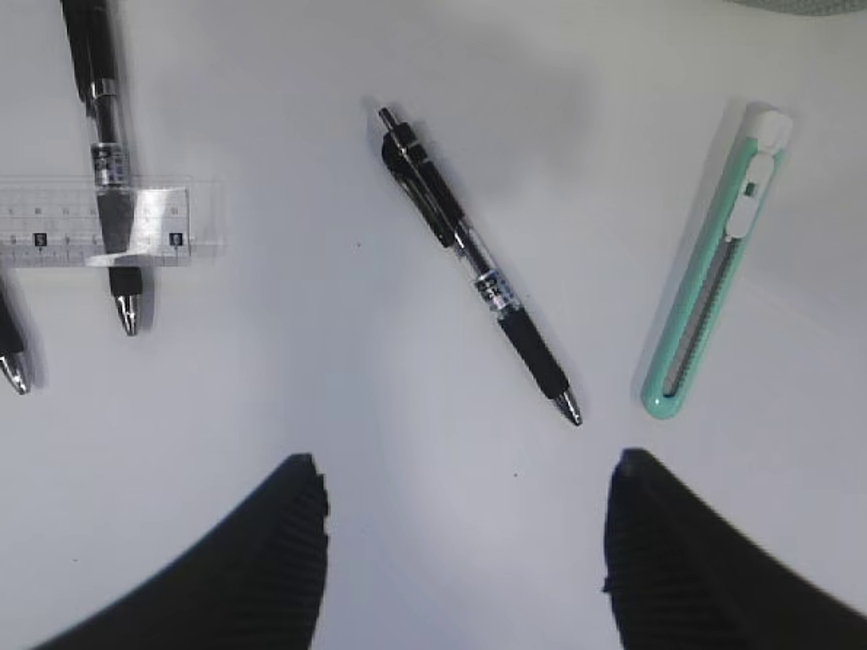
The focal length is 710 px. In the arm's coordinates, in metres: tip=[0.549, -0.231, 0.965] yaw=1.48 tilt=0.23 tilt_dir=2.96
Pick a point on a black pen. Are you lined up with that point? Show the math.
Black pen: at (405, 159)
Going straight down, the gripper lands at: (445, 300)
Offset right in the image ~ -0.015 m
Offset up in the image ~ 0.055 m
Image right, in the arm's axes = (cos(yaw), sin(yaw)) = (cos(1.48), sin(1.48)) = (0.091, 0.996)
Image up, in the arm's axes = (-sin(yaw), cos(yaw)) = (-0.996, 0.091)
Move = offset right * image right + offset up * image up = -0.015 * (0.091, 0.996) + 0.055 * (-0.996, 0.091) = (-0.056, -0.010) m
Goal = tip + move = (0.549, -0.231) + (-0.056, -0.010) = (0.493, -0.241) m
Length of the move = sqrt((-0.056)**2 + (-0.010)**2) = 0.057 m
Lined up (within 0.02 m)? 0.057 >= 0.02, so no
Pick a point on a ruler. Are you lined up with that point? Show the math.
Ruler: at (50, 225)
Going straight down, the gripper lands at: (445, 300)
Offset right in the image ~ -0.148 m
Offset up in the image ~ 0.031 m
Image right, in the arm's axes = (cos(yaw), sin(yaw)) = (cos(1.48), sin(1.48)) = (0.091, 0.996)
Image up, in the arm's axes = (-sin(yaw), cos(yaw)) = (-0.996, 0.091)
Move = offset right * image right + offset up * image up = -0.148 * (0.091, 0.996) + 0.031 * (-0.996, 0.091) = (-0.044, -0.145) m
Goal = tip + move = (0.549, -0.231) + (-0.044, -0.145) = (0.505, -0.376) m
Length of the move = sqrt((-0.044)**2 + (-0.145)**2) = 0.152 m
Lined up (within 0.02 m)? 0.152 >= 0.02, so no
